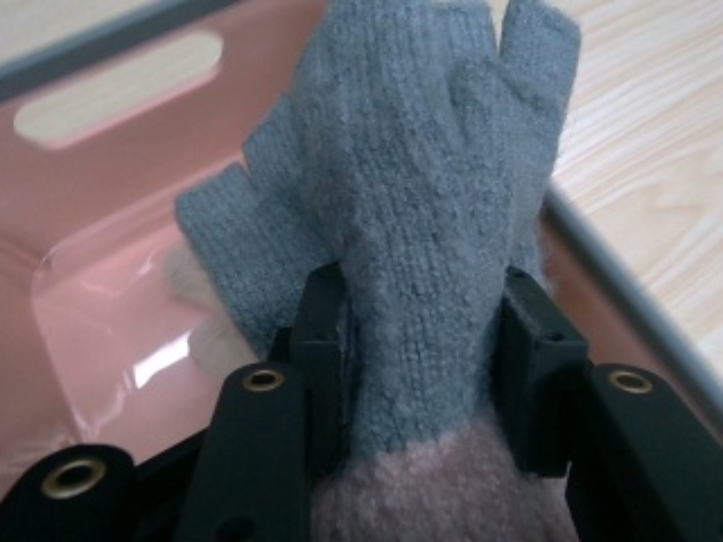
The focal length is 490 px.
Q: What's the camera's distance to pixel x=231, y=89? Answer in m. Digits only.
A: 0.216
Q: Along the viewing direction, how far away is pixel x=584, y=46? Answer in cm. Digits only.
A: 28.2
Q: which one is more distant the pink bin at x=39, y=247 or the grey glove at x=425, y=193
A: pink bin
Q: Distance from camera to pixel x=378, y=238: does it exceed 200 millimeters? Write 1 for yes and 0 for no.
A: 0
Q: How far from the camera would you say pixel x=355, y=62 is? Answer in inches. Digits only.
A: 3.7
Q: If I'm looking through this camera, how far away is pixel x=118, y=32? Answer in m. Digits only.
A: 0.169
